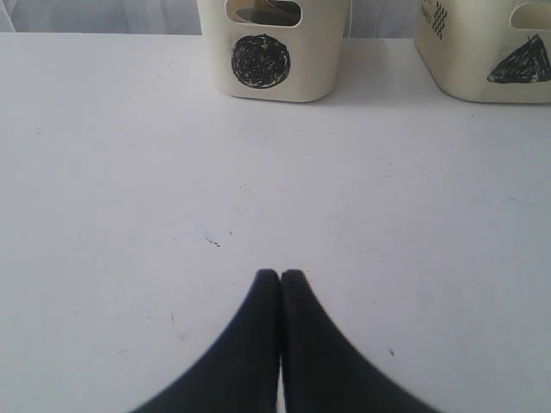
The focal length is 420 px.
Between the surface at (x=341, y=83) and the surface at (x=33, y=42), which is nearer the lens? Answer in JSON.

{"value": "surface at (x=341, y=83)"}

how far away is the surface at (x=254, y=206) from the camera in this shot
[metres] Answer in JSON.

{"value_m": 0.363}

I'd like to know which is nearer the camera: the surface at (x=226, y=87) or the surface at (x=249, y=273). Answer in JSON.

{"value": "surface at (x=249, y=273)"}

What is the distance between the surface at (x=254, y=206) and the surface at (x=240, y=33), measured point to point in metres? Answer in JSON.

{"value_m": 0.195}

